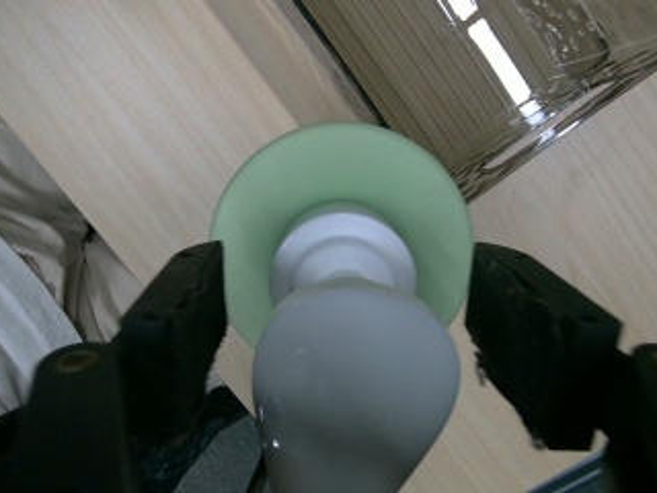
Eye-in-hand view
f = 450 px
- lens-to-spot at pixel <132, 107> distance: 11.7 in
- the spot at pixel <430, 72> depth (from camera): 11.5 in
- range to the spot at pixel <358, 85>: 11.6 in
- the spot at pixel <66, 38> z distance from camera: 11.3 in
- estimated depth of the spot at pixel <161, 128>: 11.8 in
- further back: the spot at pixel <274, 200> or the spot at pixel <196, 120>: The spot at pixel <196, 120>
